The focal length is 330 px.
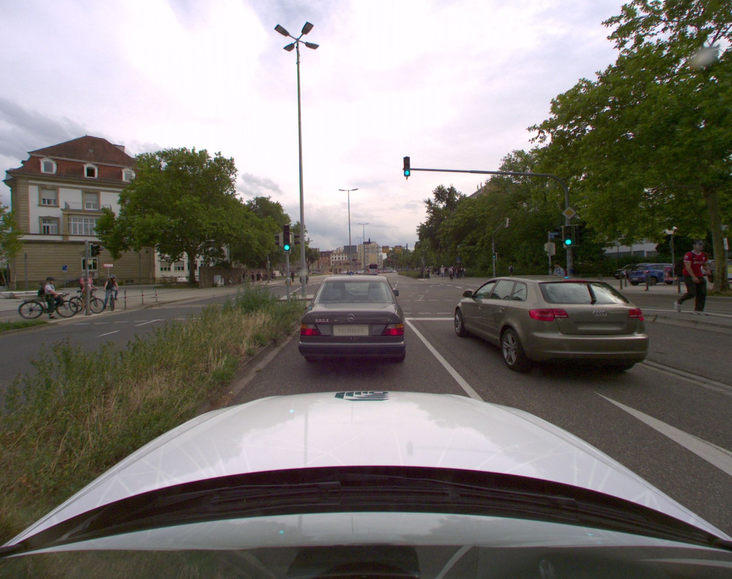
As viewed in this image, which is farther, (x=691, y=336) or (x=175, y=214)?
(x=175, y=214)

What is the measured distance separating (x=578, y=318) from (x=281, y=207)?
7251cm

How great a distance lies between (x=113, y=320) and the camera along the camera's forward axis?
12.3 meters

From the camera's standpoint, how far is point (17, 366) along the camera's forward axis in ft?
19.2

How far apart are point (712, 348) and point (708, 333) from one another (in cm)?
159

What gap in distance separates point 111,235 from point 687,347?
138 feet

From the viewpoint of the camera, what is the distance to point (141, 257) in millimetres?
45626

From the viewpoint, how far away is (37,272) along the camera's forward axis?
130 ft

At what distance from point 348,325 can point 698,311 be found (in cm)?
949

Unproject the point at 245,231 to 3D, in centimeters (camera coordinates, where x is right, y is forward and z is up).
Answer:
(-1337, 3539, 634)

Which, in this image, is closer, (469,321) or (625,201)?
(469,321)

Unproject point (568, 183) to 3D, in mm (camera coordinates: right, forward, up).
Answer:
(10464, 16795, 5428)

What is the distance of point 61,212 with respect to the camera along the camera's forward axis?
4295 centimetres

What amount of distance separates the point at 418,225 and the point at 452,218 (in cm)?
1553

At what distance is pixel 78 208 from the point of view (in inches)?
1729

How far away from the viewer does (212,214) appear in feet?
115

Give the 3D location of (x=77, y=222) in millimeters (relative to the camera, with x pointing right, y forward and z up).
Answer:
(-38455, 41971, 8796)

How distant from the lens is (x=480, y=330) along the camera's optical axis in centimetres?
641

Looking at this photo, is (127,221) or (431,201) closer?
(127,221)

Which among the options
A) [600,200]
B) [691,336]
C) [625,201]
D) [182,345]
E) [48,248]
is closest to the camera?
[182,345]

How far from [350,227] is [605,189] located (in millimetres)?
31097

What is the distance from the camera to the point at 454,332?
7996mm

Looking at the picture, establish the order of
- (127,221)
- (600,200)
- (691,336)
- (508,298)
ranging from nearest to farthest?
(508,298) → (691,336) → (600,200) → (127,221)
